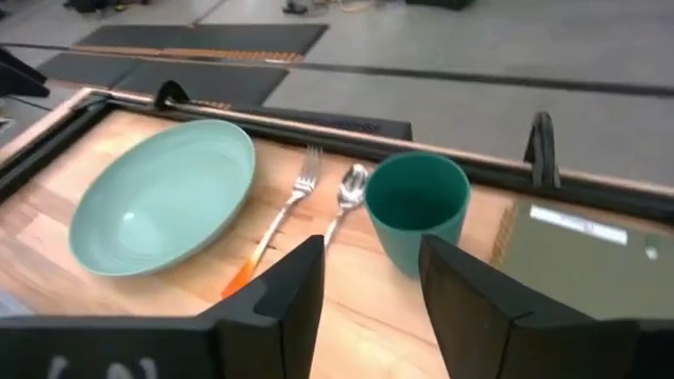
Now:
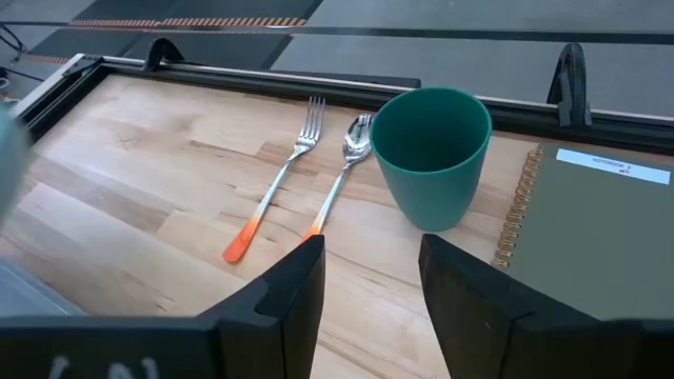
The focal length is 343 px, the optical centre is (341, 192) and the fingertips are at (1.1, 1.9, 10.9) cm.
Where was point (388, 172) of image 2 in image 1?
[379, 228]
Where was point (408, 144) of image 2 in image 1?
[396, 205]
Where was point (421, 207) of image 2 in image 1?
[409, 258]
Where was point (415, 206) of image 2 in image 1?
[403, 257]
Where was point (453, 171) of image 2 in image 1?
[436, 229]
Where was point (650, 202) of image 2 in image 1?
[609, 259]
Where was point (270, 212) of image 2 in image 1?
[267, 254]
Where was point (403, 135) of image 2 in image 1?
[393, 196]
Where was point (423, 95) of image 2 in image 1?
[411, 161]
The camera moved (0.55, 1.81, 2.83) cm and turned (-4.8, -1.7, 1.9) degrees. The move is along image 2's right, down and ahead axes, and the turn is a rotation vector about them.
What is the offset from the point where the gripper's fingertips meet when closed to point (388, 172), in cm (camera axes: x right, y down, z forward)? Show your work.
Match in image 1: (379, 228)
Lens distortion: small
Without the rotation = (379, 228) rotated by (4.8, 1.7, -1.9) degrees = (390, 198)
Parallax in y = 198 - 172 = 26 px
Pixels from centre = 198 - 192 = 6 px
Depth = (focal length * move down - pixels from centre * move ahead) / parallax = (343 * 1.81 - 6 * 2.83) / 26 = (620.83 - 16.98) / 26 = 603.85 / 26 = 23.2 cm
Right of the camera = (x - centre x) * depth / focal length = (388 - 341) * 23.2 / 343 = 3.2 cm
Down from the camera = (y - centre y) * depth / focal length = (172 - 192) * 23.2 / 343 = -1.4 cm
Offset = (right, down, depth) - fingertips = (3.2, -1.4, 23.2) - (1.1, 1.9, 10.9) = (2.1, -3.3, 12.3) cm
Is that point where the fingertips would close? no
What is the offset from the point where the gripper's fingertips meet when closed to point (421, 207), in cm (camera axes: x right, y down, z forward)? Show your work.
Match in image 1: (409, 258)
Lens distortion: small
Without the rotation = (409, 258) rotated by (4.8, 1.7, -1.9) degrees = (420, 227)
Parallax in y = 227 - 207 = 20 px
Pixels from centre = 227 - 192 = 35 px
Depth = (focal length * move down - pixels from centre * move ahead) / parallax = (343 * 1.81 - 35 * 2.83) / 20 = (620.83 - 99.05) / 20 = 521.78 / 20 = 26.1 cm
Right of the camera = (x - centre x) * depth / focal length = (421 - 341) * 26.1 / 343 = 6.1 cm
Down from the camera = (y - centre y) * depth / focal length = (207 - 192) * 26.1 / 343 = 1.1 cm
Offset = (right, down, depth) - fingertips = (6.1, 1.1, 26.1) - (1.1, 1.9, 10.9) = (5.0, -0.8, 15.2) cm
Is that point where the fingertips would close? no
